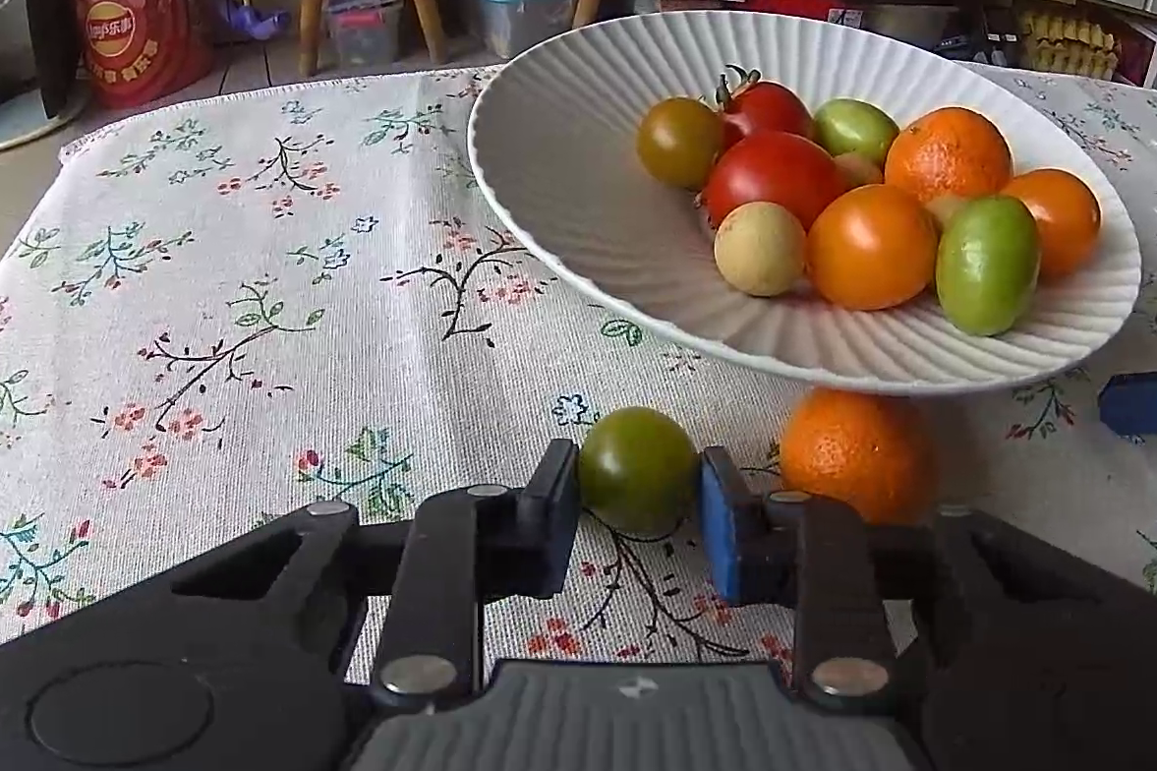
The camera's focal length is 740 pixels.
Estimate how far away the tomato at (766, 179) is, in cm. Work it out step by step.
True size ≈ 3.9 cm
Edges: (708, 179), (845, 181)
Size in pixels = √((845 - 708)² + (181 - 179)²) = 137 px
Distance from the camera = focal length × true size / size in pixels = 740 × 3.9 / 137 = 21.1 cm
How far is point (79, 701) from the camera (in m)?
0.044
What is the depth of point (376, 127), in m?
0.277
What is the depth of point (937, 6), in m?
1.207
